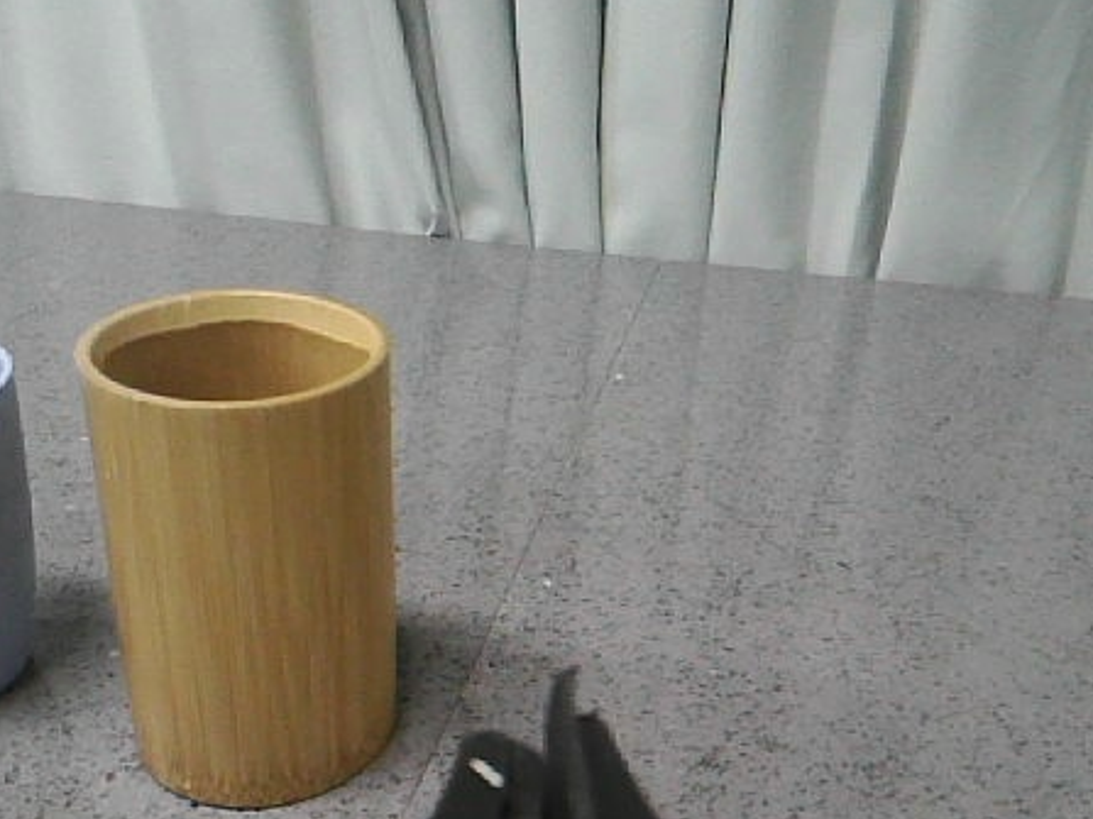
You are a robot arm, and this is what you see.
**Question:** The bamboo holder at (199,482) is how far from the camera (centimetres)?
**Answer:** 29.8 cm

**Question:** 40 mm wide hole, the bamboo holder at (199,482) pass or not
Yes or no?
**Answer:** no

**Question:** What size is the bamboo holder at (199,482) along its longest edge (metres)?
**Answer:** 0.150 m

